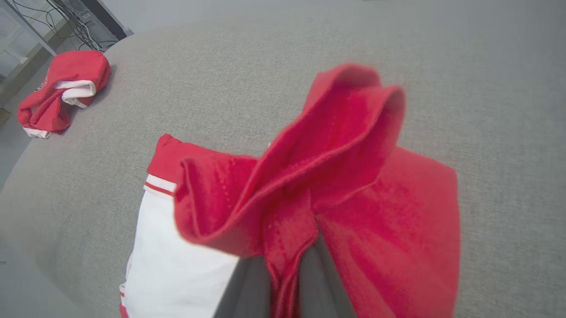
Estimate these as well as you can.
| viewer distance to the spot at <417, 13> (metres) | 0.26 |
| depth to the red fabric at <398, 212> (metres) | 0.14 |
| depth order the spot at <500, 26> vs the spot at <510, 263> - farther | spot at <500, 26> |
| camera range gap the spot at <83, 302> over the spot at <515, 186> (metres) | 0.07 |
| camera depth of the spot at <401, 178> (metres) | 0.15 |
| the spot at <508, 218> camera distance (metres) | 0.14 |
| the spot at <83, 302> ↔ the spot at <515, 186> distance (metres) | 0.39 |
